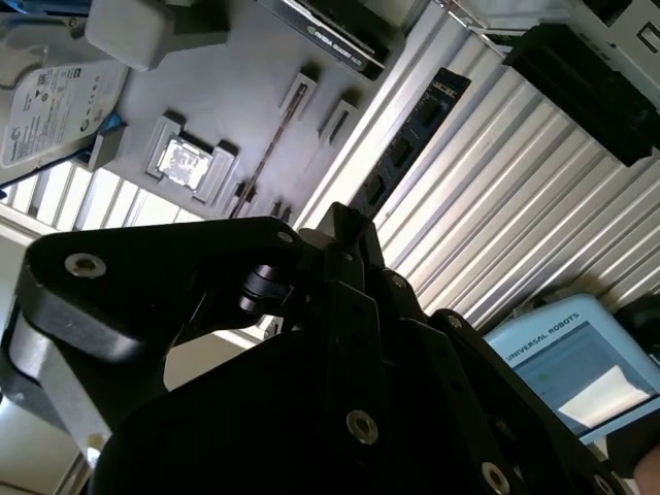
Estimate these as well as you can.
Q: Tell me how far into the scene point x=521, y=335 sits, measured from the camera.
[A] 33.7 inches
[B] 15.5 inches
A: B
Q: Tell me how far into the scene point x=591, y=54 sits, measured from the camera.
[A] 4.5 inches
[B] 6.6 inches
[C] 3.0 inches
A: B
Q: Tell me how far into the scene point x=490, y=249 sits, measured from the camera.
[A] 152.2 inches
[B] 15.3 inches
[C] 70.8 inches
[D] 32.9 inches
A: B
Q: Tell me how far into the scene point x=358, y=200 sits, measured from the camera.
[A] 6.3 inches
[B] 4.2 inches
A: A
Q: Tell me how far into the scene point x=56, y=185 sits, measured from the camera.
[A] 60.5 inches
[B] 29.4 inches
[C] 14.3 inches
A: C
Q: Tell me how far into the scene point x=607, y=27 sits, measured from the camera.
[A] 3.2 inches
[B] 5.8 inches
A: B
